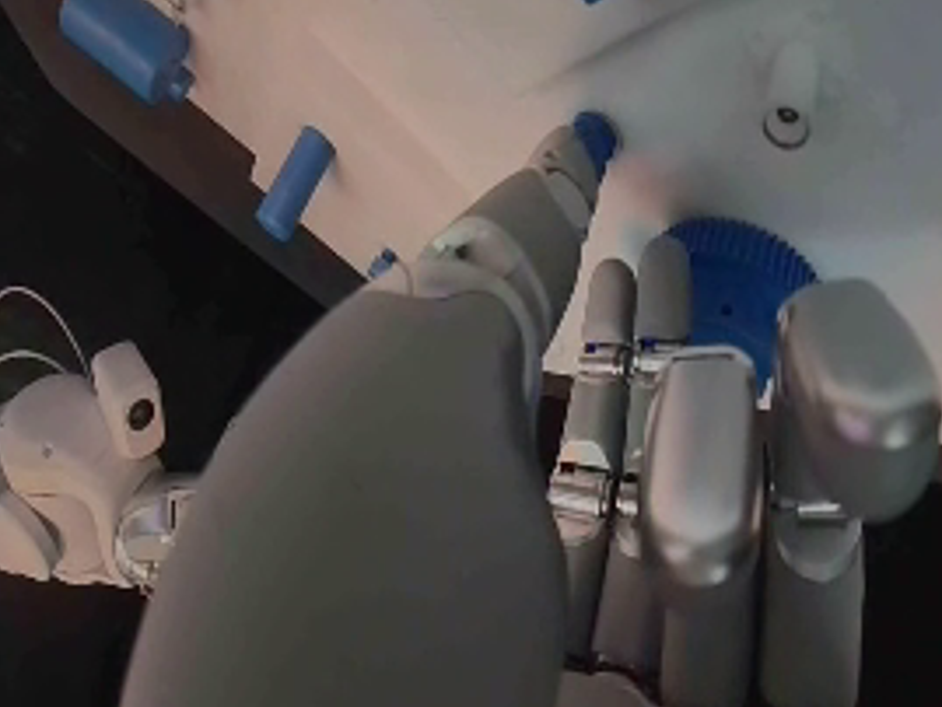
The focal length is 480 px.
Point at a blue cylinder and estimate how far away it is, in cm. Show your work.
Position in the image: (306, 162)
Endpoints: (268, 234), (323, 133)
Apparent size = √((323 - 268)² + (234 - 133)²) = 115 px
Physical size ≈ 3.8 cm
Distance from the camera = focal length · physical size / apparent size = 480 · 3.8 / 115 = 15.9 cm
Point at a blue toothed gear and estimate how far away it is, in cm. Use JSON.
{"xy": [744, 274], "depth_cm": 12.2}
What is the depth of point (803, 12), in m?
0.072
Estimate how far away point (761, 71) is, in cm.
8.8
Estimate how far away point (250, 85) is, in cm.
18.4
